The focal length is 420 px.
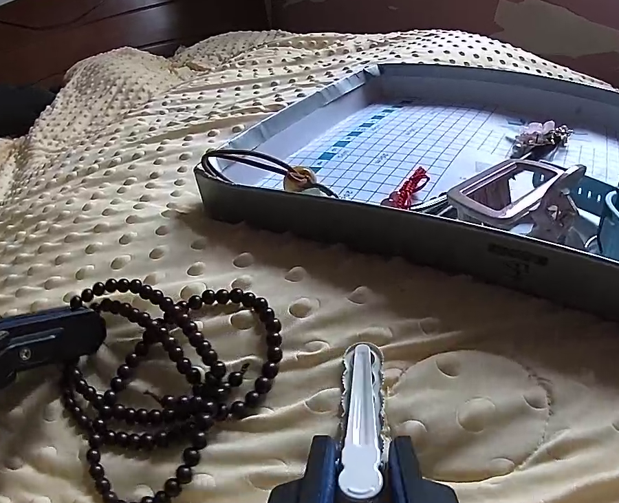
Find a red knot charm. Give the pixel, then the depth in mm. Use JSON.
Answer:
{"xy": [410, 187], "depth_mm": 225}

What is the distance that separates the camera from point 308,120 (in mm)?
325

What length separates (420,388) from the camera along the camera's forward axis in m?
0.125

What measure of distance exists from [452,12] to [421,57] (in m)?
0.743

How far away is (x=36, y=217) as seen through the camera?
279 mm

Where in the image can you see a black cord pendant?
(291, 176)

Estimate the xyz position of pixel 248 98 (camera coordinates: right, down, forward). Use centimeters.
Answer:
(-6.8, -16.9, 44.1)

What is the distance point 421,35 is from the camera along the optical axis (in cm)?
58.5

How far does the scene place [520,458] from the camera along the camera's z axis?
9.7cm

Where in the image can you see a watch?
(511, 189)

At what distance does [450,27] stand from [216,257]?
1.159 meters

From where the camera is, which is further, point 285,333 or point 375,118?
point 375,118

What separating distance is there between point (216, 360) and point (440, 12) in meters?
1.233

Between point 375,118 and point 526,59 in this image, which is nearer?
point 375,118

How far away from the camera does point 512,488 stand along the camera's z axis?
0.292 ft

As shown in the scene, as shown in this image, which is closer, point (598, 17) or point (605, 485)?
point (605, 485)

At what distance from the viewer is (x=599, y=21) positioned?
2.451 feet

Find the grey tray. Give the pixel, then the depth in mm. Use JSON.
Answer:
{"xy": [505, 265], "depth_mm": 146}

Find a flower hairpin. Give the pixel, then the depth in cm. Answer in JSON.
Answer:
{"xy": [539, 133], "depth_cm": 24.9}

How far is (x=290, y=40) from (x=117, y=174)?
526mm

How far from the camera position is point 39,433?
0.132m

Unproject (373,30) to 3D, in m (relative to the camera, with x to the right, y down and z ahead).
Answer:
(0.177, -0.722, 1.225)

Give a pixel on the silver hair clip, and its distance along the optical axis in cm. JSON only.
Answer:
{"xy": [362, 407], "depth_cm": 11.6}
